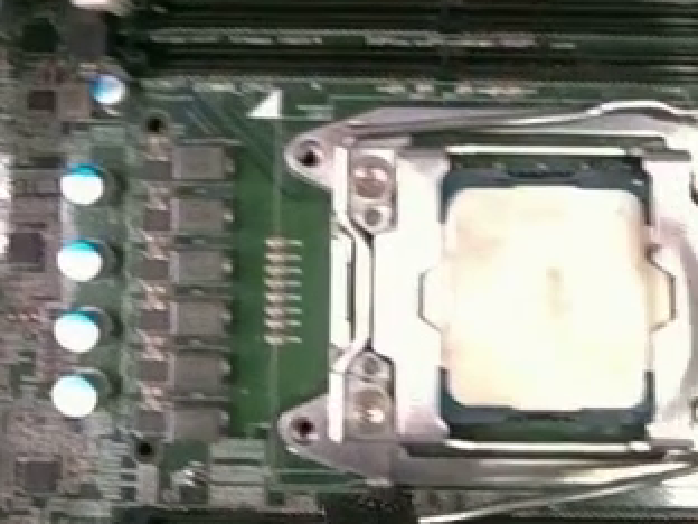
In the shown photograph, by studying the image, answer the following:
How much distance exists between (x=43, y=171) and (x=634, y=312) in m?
0.122

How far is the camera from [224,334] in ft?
0.583

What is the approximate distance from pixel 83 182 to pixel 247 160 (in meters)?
0.033

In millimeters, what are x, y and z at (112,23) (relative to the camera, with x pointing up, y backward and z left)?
(46, -166, 45)

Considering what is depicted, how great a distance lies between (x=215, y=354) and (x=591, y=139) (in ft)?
0.284

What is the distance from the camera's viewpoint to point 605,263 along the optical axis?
0.576 ft

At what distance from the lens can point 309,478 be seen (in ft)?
0.595

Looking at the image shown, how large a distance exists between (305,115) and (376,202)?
0.024 m

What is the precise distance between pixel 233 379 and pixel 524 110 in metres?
0.081

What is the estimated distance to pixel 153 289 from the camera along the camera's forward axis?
18.0 centimetres

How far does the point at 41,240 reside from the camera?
18.0 cm

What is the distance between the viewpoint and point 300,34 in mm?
181

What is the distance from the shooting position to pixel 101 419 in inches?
7.12

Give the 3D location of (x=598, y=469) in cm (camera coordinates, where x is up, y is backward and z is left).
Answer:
(-4.0, -18.0, -4.9)

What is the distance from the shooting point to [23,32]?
180 mm

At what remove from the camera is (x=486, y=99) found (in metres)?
0.182

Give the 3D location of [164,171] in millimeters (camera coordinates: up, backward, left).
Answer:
(19, -180, 38)

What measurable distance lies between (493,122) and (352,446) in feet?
0.233
